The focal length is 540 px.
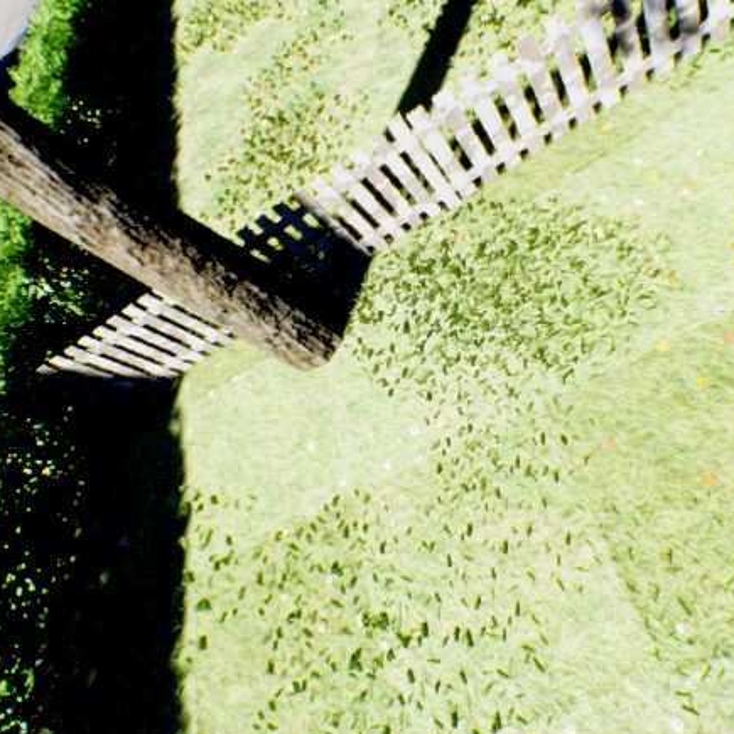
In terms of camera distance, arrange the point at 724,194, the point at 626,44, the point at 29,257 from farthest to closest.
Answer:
the point at 29,257 → the point at 626,44 → the point at 724,194

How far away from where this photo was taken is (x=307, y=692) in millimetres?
4788

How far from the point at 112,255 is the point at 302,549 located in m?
3.06

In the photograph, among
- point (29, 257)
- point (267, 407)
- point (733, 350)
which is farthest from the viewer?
point (29, 257)

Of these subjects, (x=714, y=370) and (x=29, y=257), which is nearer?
(x=714, y=370)

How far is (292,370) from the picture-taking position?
625 centimetres

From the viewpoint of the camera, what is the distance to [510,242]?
16.7 feet

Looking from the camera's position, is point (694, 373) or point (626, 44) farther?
point (626, 44)

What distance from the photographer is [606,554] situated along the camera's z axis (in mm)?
3803

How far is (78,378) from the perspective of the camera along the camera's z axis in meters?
6.92

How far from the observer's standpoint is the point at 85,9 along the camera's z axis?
1167cm

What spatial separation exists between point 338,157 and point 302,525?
471 centimetres

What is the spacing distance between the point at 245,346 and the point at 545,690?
189 inches

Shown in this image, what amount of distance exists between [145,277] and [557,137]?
13.4 feet

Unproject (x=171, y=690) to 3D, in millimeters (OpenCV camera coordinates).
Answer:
(-1798, 3027, 5617)

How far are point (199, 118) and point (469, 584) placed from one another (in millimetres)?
9238

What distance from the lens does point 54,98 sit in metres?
9.49

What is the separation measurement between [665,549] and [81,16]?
552 inches

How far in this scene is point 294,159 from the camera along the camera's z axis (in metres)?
7.72

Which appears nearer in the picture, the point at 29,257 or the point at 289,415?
the point at 289,415

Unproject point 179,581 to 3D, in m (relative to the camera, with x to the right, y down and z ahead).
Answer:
(-1.89, 2.19, 6.06)

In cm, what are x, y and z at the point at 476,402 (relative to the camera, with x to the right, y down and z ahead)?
(100, 31, 479)

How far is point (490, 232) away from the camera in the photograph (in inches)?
210
